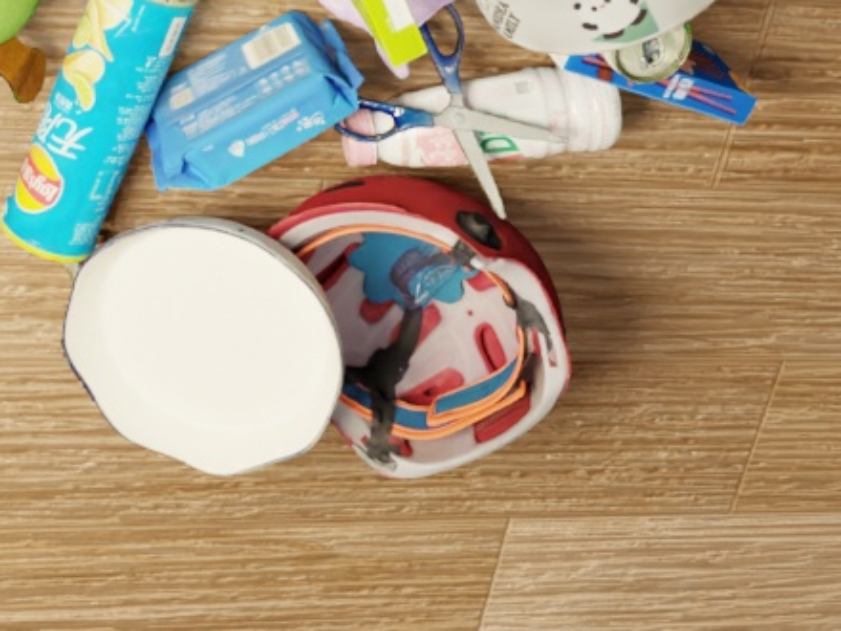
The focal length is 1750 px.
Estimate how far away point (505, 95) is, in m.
1.23
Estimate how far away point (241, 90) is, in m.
1.18
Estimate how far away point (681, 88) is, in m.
1.24
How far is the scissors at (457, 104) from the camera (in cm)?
122.8
